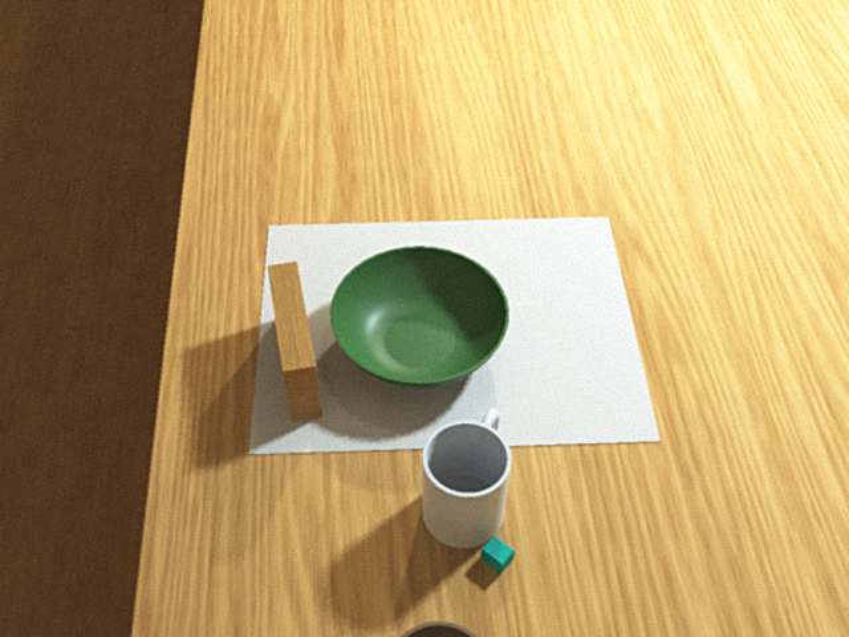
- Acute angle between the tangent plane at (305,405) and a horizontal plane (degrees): 90
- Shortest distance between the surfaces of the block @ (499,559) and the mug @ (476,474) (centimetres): 0.5
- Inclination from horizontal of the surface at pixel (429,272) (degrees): 52
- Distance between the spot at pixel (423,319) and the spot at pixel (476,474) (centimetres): 19.2
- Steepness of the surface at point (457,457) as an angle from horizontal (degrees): 90
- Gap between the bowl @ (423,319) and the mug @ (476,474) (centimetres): 5.1
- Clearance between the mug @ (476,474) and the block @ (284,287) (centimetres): 12.8
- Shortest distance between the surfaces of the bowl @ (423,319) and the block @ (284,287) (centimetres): 2.2
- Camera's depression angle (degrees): 50
